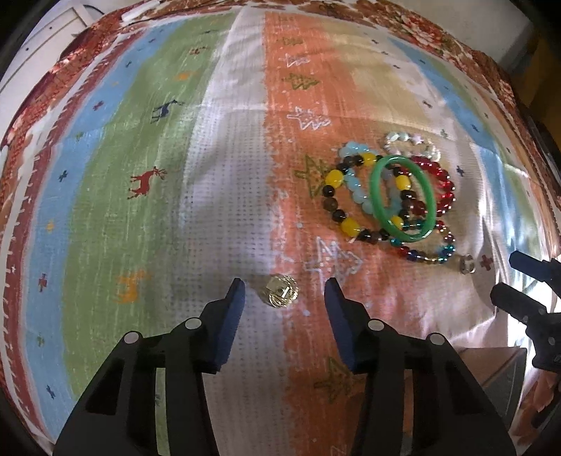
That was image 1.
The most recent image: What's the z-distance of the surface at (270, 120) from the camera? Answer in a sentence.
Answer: The range from the camera to the surface at (270, 120) is 18 cm.
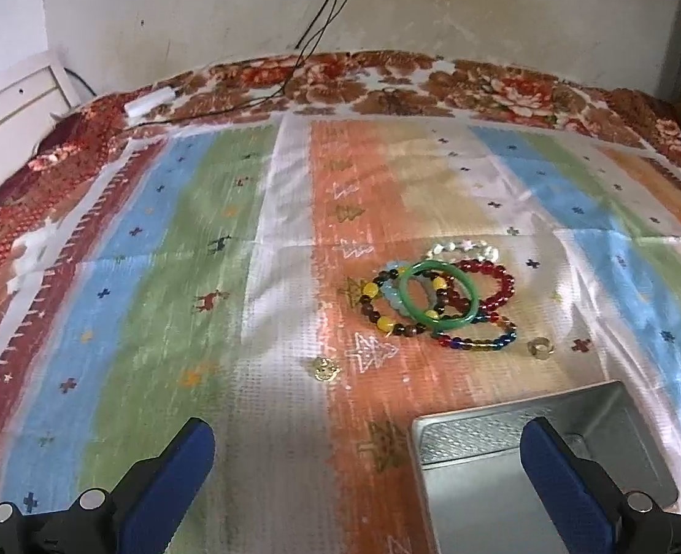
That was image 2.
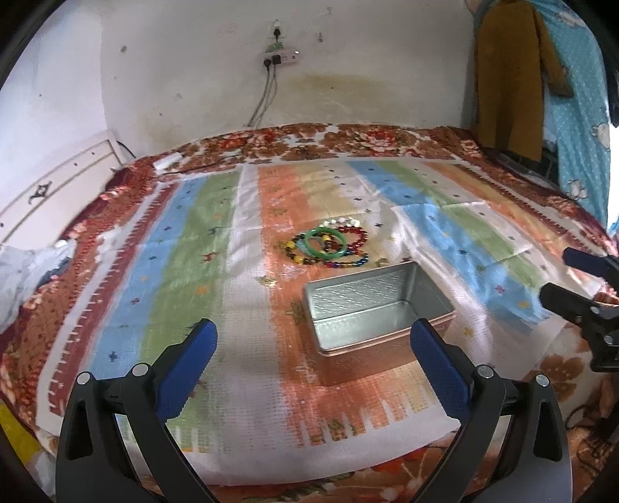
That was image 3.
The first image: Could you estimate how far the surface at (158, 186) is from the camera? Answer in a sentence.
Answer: Seen from the camera, the surface at (158, 186) lies at a depth of 14 cm.
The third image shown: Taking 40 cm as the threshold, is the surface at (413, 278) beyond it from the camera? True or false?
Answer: false
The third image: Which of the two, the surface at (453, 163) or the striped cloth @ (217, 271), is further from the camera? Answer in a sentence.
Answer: Comparing how far the surface at (453, 163) and the striped cloth @ (217, 271) are from the camera, the farther is the surface at (453, 163).
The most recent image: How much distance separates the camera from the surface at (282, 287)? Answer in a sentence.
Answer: The scene depth at the surface at (282, 287) is 34 cm.
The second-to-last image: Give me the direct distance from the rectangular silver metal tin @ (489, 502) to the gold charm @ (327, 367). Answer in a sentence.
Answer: Measured in 3D, the distance from the rectangular silver metal tin @ (489, 502) to the gold charm @ (327, 367) is 15 cm.
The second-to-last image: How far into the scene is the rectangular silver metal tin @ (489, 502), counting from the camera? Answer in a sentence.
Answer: Relative to the camera, the rectangular silver metal tin @ (489, 502) sits at a depth of 19 cm.
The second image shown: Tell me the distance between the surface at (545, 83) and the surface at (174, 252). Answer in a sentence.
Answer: The vector from the surface at (545, 83) to the surface at (174, 252) has a length of 104 cm.
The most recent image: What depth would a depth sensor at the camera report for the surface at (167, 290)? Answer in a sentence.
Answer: The surface at (167, 290) is at a depth of 33 cm.
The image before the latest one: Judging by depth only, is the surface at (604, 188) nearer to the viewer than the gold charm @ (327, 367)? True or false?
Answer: false
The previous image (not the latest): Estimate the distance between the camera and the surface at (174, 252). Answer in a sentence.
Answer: The estimated depth of the surface at (174, 252) from the camera is 40 cm.
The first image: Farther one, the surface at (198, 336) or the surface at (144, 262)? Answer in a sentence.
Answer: As for the surface at (198, 336) and the surface at (144, 262), the farther away is the surface at (144, 262).
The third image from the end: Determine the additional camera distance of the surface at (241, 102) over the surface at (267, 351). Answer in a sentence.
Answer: Compared with the surface at (267, 351), the surface at (241, 102) is farther from the lens by 6 cm.
